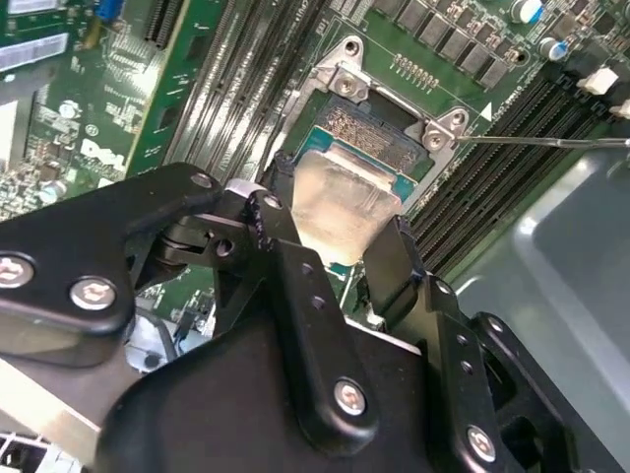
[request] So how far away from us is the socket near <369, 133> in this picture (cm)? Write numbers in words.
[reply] Seventeen centimetres.
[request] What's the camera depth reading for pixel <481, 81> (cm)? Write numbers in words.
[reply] Sixteen centimetres.
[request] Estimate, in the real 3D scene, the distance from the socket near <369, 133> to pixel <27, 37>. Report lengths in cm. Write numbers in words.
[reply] Twelve centimetres.
